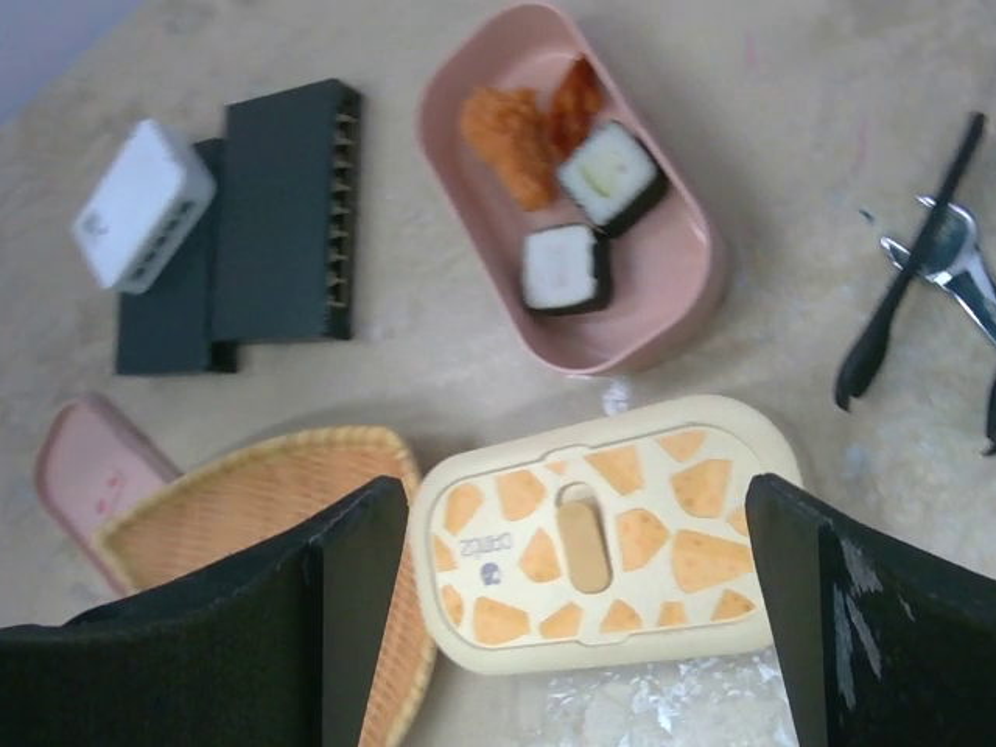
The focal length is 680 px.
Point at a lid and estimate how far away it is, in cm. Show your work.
Location: (584, 564)
Endpoints: (597, 421), (619, 663)
Span in pixels = √((619 − 597)² + (663 − 421)²) = 243 px
Real span ≈ 10.1 cm
Distance from the camera = focal length × real span / span in pixels = 680 × 10.1 / 243 = 28.3 cm
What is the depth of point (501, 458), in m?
0.31
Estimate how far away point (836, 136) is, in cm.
30.5
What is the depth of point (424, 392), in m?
0.39
